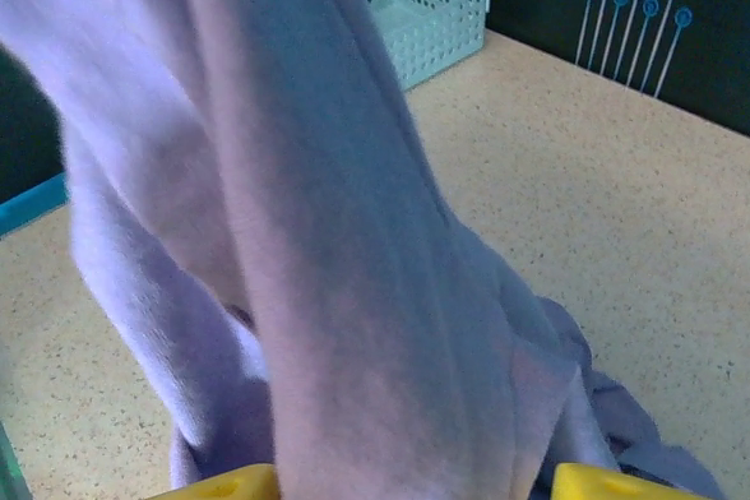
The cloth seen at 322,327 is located 4.0cm from the end effector's fingertips.
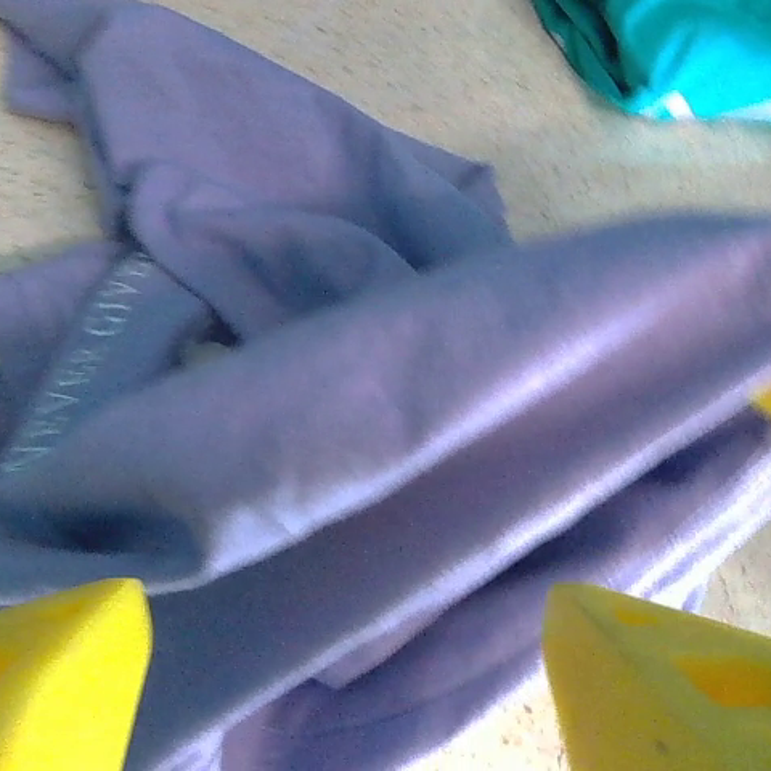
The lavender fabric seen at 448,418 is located 4.0cm from the end effector's fingertips.
